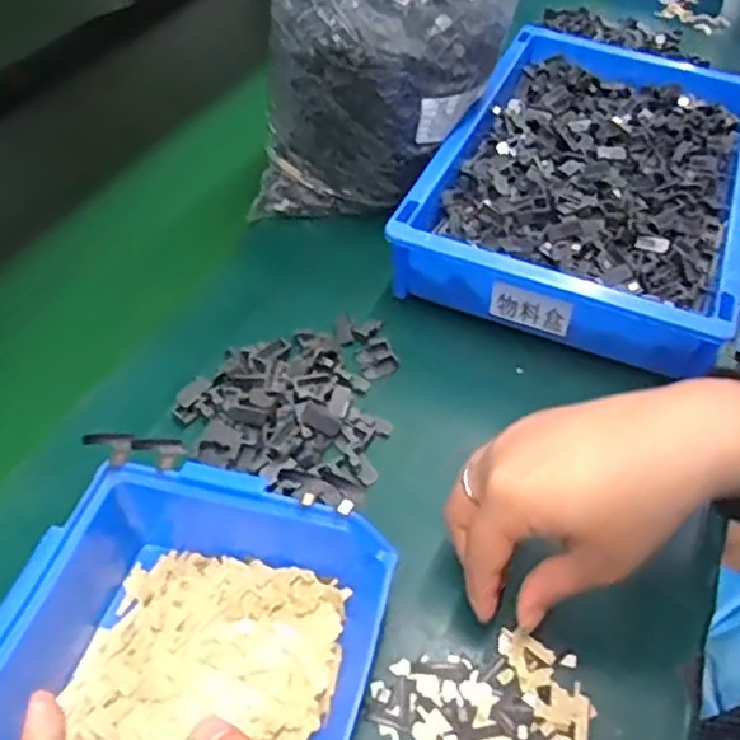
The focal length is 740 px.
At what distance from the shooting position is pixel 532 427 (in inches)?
12.77

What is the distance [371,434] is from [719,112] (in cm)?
40.2

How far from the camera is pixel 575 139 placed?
542 millimetres

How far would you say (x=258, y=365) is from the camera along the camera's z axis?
0.439m

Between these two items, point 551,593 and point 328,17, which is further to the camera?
point 328,17

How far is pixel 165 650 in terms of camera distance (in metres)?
0.343

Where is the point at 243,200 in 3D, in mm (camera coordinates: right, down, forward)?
(-93, -128, 557)

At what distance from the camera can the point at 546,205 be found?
0.489 metres

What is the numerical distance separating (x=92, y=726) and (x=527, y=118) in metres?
0.485

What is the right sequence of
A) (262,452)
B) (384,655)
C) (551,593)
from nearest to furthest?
1. (551,593)
2. (384,655)
3. (262,452)

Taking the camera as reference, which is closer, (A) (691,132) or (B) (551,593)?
(B) (551,593)

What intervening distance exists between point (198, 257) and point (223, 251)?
0.061 ft

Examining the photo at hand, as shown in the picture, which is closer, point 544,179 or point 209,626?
point 209,626

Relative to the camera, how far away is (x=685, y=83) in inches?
22.79

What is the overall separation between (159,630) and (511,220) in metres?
0.318

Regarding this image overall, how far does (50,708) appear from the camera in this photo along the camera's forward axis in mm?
260

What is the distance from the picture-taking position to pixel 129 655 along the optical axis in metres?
0.344

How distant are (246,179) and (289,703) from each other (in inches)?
14.68

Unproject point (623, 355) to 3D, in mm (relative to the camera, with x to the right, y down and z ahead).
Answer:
(156, -9, 442)

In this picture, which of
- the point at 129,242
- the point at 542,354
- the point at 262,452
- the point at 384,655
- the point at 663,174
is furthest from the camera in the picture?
the point at 129,242

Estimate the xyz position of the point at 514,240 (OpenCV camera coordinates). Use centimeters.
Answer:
(9.5, -8.5, 47.3)

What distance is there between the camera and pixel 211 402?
433 millimetres

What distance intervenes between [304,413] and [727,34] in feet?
2.302
